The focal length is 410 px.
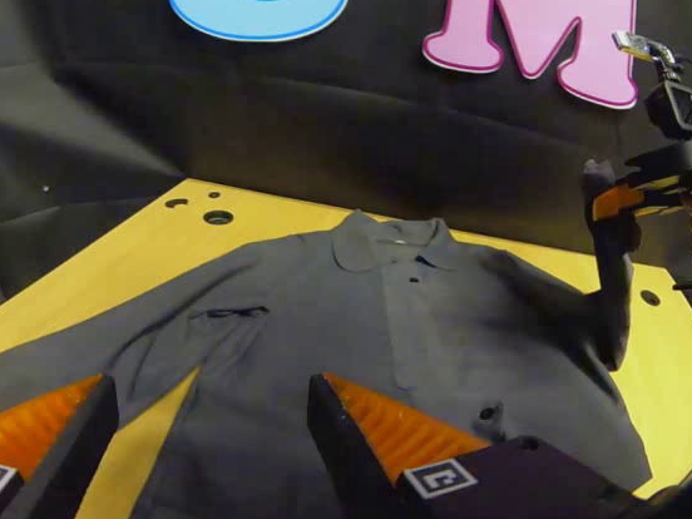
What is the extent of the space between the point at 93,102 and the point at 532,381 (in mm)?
900

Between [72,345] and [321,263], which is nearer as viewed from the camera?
[72,345]

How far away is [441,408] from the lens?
37.8 centimetres

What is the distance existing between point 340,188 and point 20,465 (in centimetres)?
67.9

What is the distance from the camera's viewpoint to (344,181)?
2.281 feet

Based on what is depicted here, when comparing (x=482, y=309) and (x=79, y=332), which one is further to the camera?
(x=482, y=309)

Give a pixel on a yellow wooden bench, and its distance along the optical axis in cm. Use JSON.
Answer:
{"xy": [67, 296], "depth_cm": 42.3}

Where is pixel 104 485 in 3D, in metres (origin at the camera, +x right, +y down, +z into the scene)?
(-0.171, 0.226, 0.240)

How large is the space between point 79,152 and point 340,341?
66.0 cm

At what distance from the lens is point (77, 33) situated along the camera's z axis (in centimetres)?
50.0

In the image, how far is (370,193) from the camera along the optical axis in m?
0.708

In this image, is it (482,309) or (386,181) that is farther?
(386,181)

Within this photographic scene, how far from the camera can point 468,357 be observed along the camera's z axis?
44.1 cm

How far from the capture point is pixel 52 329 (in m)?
0.370

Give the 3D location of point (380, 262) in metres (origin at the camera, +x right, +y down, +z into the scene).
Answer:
(0.053, 0.006, 0.614)

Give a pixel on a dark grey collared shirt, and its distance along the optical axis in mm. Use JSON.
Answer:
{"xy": [367, 371], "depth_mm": 409}

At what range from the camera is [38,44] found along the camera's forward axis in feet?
1.636

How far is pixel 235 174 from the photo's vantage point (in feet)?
2.399

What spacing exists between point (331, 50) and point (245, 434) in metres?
0.551
